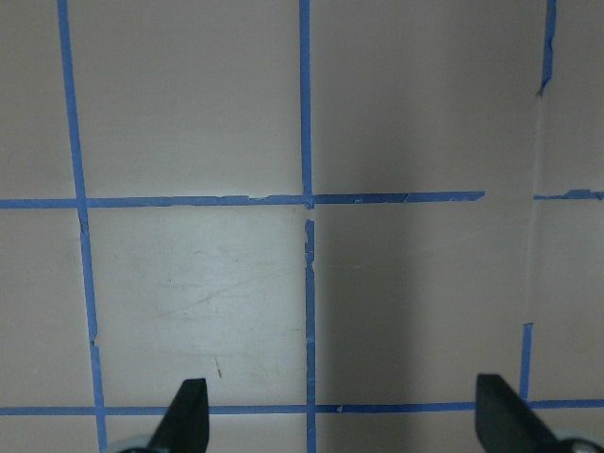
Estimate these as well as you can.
Q1. Give me the range from the camera to the spot at pixel column 483, row 54. Roughly is fine.
A1. 0.44 m

Q2. Is the gap between the camera and the spot at pixel column 545, row 132 smaller than 0.8 m?
A2. yes

Q3. How far is the spot at pixel column 77, row 41 from where the picture was taken? Roughly is fine.
A3. 0.44 m

Q4. Estimate depth: the spot at pixel column 237, row 220. Roughly is fine.
A4. 0.47 m

Q5. distance the spot at pixel column 413, row 67 and the spot at pixel column 109, row 354
Roughly is fine.
A5. 0.45 m

